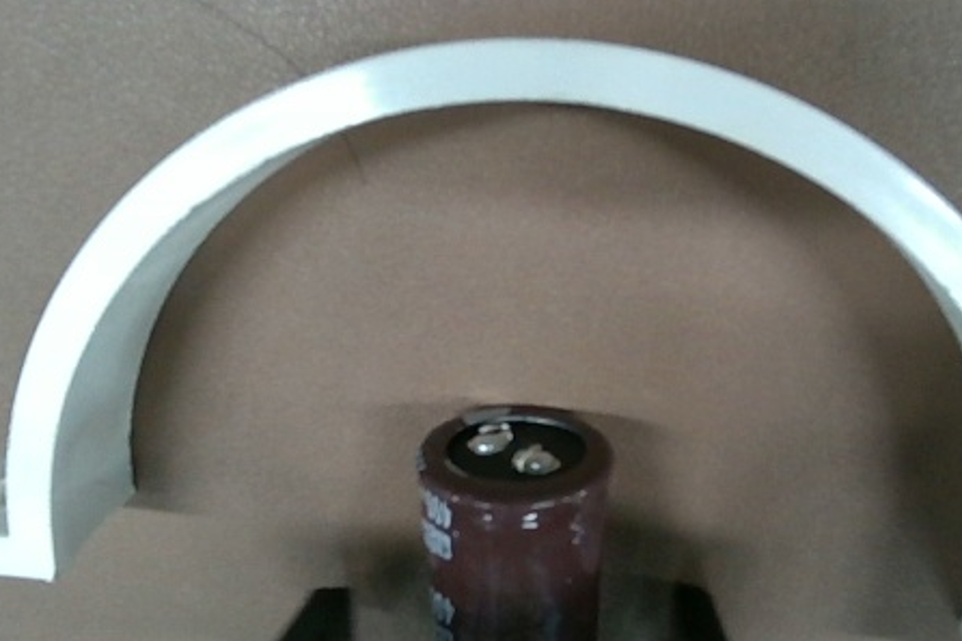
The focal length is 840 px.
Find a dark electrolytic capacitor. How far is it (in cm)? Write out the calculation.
Pixel: (514, 473)
Edge pixels: (434, 611), (596, 611)
Size in the image = 596 - 434 = 162 px
True size ≈ 2.5 cm
Depth = focal length × true size / size in the image = 840 × 2.5 / 162 = 13.0 cm
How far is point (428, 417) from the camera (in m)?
0.14
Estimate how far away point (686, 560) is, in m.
0.15
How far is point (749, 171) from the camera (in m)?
0.12
